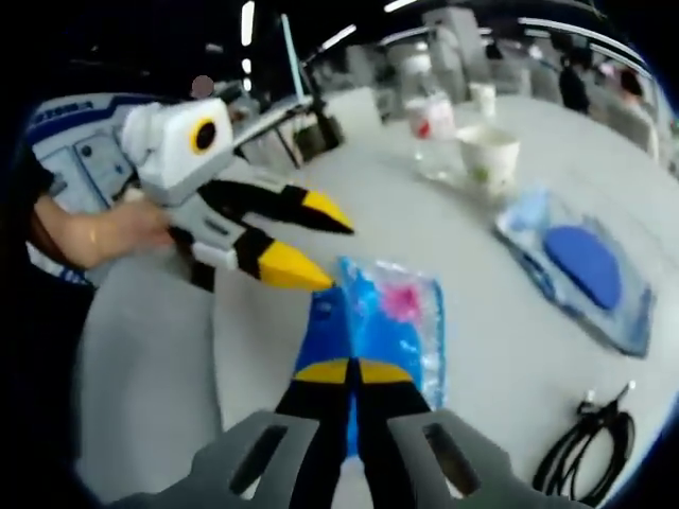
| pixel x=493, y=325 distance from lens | 14 centimeters |
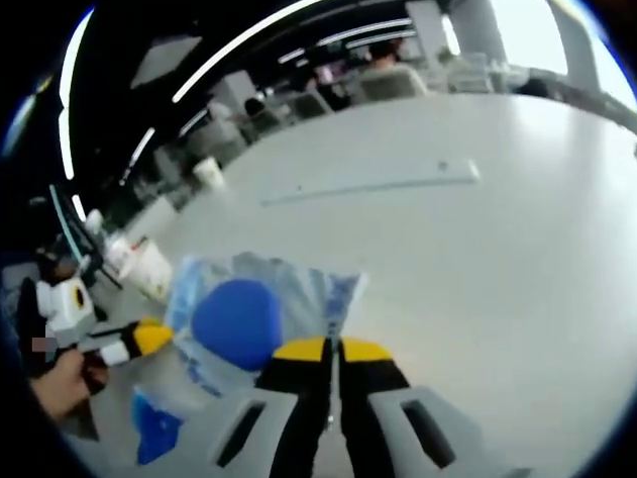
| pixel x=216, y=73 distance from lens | 317 centimeters |
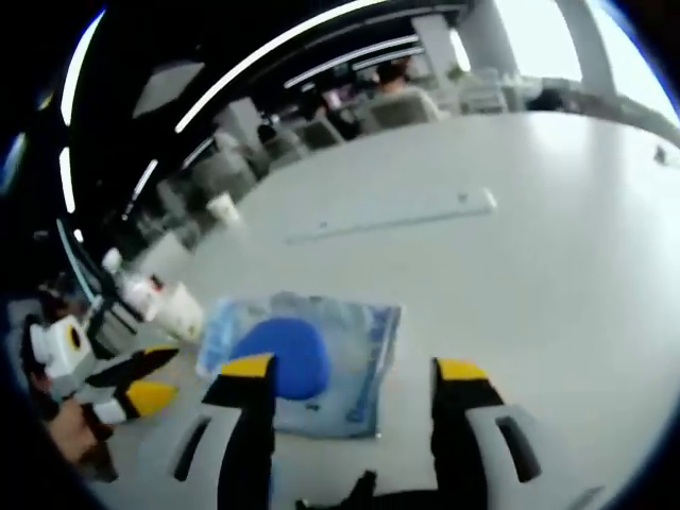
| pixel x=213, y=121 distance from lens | 329 centimeters |
